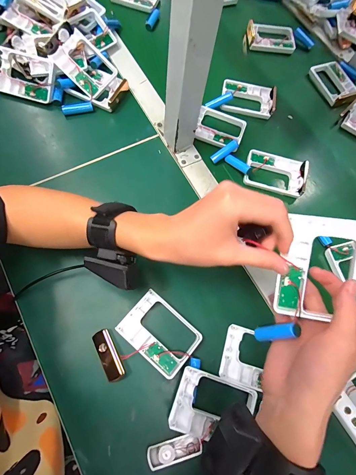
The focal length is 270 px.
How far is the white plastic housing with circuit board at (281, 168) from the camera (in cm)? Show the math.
Endpoints: (246, 162), (307, 175)
Real size ≈ 10.6 cm
Apparent size = sqrt((307 - 246)^2 + (175 - 162)^2) = 62 px
Distance = focal length * real size / apparent size = 270 * 10.6 / 62 = 46.2 cm
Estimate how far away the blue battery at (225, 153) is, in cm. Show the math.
Endpoints: (212, 161), (237, 142)
Real size ≈ 5.3 cm
Apparent size = sqrt((237 - 212)^2 + (161 - 142)^2) = 31 px
Distance = focal length * real size / apparent size = 270 * 5.3 / 31 = 46.2 cm
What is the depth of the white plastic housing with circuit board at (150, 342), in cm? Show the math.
Endpoints: (131, 309), (187, 359)
Real size ≈ 9.8 cm
Apparent size = sqrt((187 - 131)^2 + (359 - 309)^2) = 75 px
Distance = focal length * real size / apparent size = 270 * 9.8 / 75 = 35.3 cm
